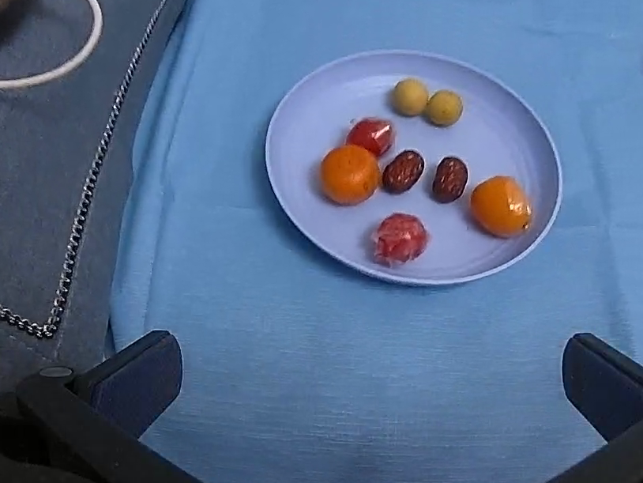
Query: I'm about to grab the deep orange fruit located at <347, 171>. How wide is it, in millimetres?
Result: 38 millimetres
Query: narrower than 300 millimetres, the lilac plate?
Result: Yes
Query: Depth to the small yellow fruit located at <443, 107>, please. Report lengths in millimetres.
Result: 422 millimetres
